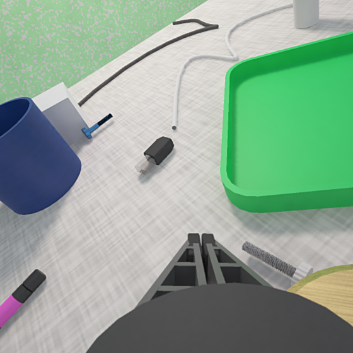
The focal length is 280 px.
How far is the mug at <32, 159> from me, looking through this camera?
a: 23.9 cm
b: 16.8 cm
c: 11.8 cm
d: 34.1 cm
a: 23.9 cm
The point at <131, 119> nearer to the lens than the point at <344, 108>?
a: No
b: Yes
a: No
Distance between the point at <131, 119> and the plug at <155, 154> please
a: 10.0 cm
b: 17.0 cm
a: 10.0 cm
Depth order question: does the bolt at <278, 263> come after the tray at <290, 128> going away from the camera?
a: No
b: Yes
a: No
Find the depth of the plug at <155, 154>.
a: 11.9 cm
b: 24.4 cm
c: 5.8 cm
d: 50.2 cm
b: 24.4 cm
